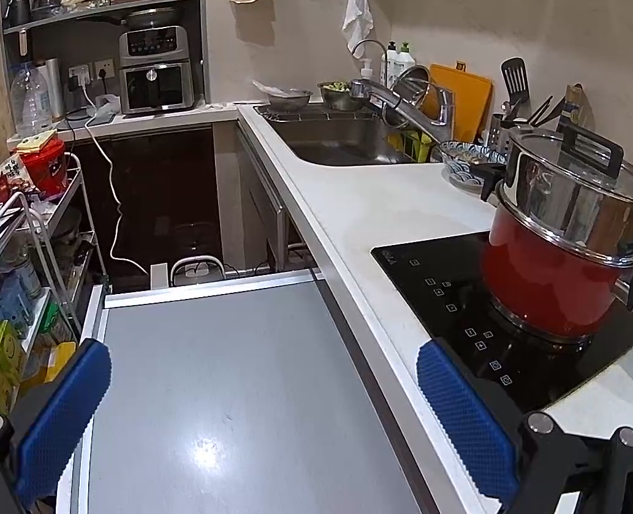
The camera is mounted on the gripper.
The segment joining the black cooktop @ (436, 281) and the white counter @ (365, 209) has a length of 7.9 inches.
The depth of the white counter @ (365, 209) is 23.8 inches.
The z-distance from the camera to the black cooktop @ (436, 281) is 17.7 inches.
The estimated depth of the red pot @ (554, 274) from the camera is 12.9 inches.
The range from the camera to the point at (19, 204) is 28.5 inches.
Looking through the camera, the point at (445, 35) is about 39.5 inches away.
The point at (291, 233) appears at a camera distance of 30.7 inches.
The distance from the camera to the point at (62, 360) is 32.3 inches.
